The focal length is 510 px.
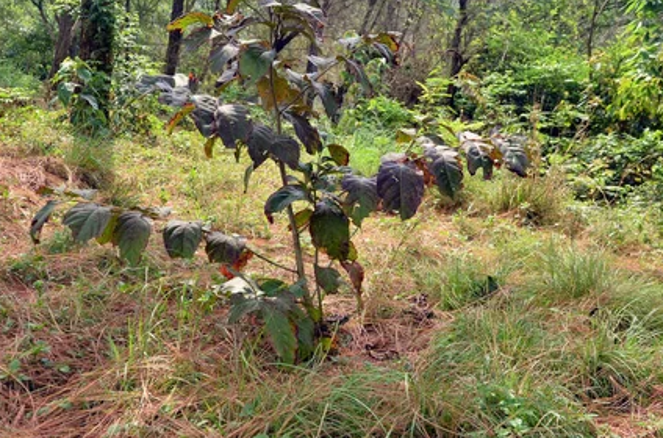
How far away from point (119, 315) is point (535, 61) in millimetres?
9720

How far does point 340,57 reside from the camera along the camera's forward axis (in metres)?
1.47

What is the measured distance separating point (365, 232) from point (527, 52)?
338 inches

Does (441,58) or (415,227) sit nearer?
(415,227)

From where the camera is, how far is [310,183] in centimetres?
162

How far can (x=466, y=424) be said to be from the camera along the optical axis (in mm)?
1427

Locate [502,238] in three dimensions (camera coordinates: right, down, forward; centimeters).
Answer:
(112, 12, 332)

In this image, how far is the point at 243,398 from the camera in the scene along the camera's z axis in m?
1.48

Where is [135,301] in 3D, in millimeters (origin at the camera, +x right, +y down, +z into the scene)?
(-770, 318, 2055)

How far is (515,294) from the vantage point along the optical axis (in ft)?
7.33

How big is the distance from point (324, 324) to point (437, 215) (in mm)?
2424

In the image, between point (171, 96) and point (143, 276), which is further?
point (143, 276)

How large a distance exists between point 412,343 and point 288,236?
144 centimetres

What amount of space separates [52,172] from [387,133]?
499 centimetres

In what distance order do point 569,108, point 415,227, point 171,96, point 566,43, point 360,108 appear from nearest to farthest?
point 171,96, point 415,227, point 569,108, point 360,108, point 566,43

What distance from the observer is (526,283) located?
7.73 feet

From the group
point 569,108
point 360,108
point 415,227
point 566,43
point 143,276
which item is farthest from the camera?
point 566,43

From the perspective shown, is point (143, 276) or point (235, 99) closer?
point (235, 99)

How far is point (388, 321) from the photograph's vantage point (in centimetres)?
213

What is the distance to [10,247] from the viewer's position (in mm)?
2406

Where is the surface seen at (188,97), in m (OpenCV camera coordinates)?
(-0.39, -0.33, 1.39)

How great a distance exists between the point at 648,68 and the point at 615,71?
241 centimetres

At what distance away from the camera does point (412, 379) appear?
152 centimetres
